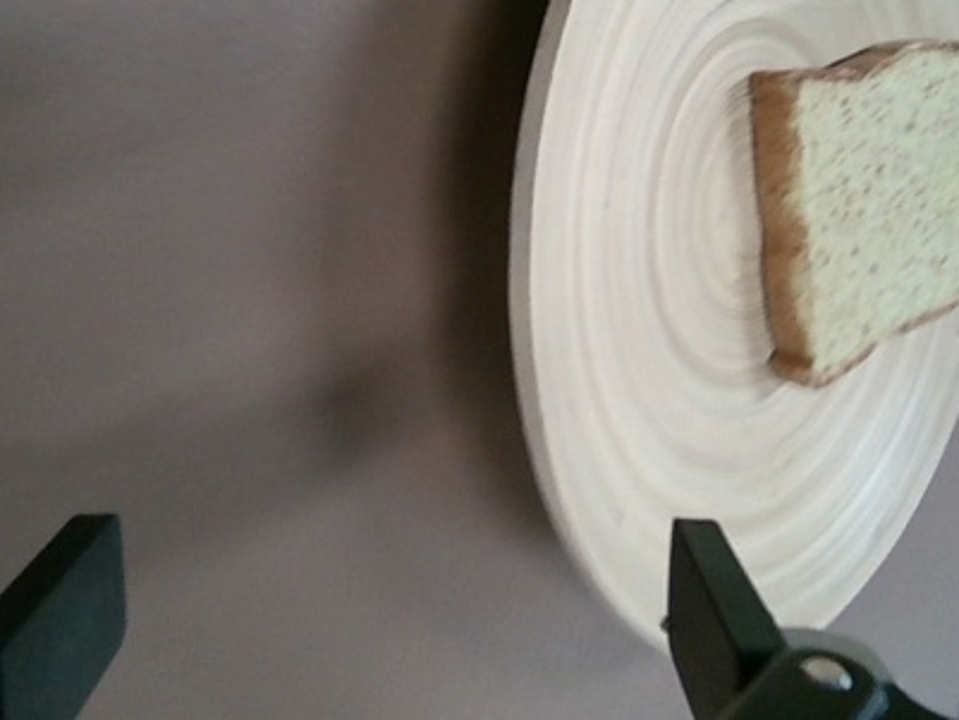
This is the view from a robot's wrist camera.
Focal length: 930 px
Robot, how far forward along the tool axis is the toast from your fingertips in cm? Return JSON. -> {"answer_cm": 19.4}
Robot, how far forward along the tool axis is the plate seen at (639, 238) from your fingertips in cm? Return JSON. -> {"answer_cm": 12.9}
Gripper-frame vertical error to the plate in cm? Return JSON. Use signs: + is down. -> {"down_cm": -4.7}
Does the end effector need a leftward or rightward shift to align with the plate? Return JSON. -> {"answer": "right"}
